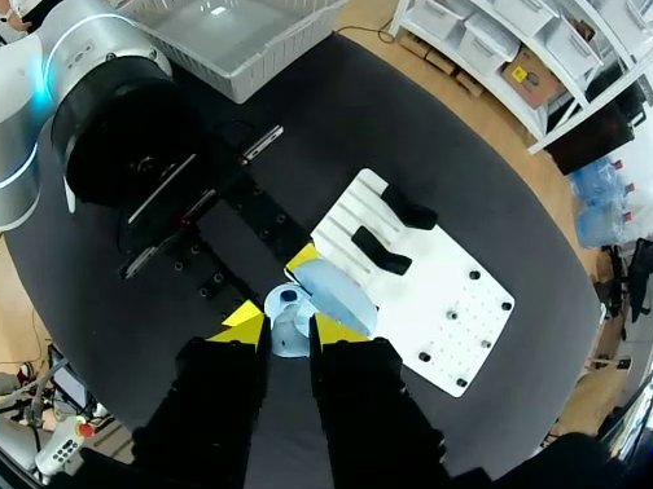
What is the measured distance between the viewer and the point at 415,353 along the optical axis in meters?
0.299

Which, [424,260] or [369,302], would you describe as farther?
[424,260]

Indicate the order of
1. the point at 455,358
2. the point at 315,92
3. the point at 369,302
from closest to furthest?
1. the point at 369,302
2. the point at 455,358
3. the point at 315,92

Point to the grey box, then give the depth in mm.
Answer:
(237, 26), 335 mm

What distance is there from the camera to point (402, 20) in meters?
1.153

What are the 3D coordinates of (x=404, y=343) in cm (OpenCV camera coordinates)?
(9.3, 11.7, 29.9)

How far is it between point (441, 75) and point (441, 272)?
4.967ft

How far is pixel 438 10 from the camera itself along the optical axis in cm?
95.9

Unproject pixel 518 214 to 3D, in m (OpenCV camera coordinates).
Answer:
(0.305, -0.039, 0.352)

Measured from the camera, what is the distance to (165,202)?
0.126m

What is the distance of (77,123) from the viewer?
60 mm

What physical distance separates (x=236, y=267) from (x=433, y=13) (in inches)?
63.02

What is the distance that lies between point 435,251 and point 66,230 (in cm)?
49.9

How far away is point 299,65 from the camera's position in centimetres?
33.5

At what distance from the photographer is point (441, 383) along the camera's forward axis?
11.75 inches

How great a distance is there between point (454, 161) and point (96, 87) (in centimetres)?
39.5

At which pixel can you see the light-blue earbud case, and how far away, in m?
[285, 302], 0.133 m

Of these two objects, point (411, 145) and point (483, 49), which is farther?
point (483, 49)

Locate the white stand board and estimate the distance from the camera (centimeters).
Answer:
(445,291), 31.3 centimeters

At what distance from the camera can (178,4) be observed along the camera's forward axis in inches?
12.31
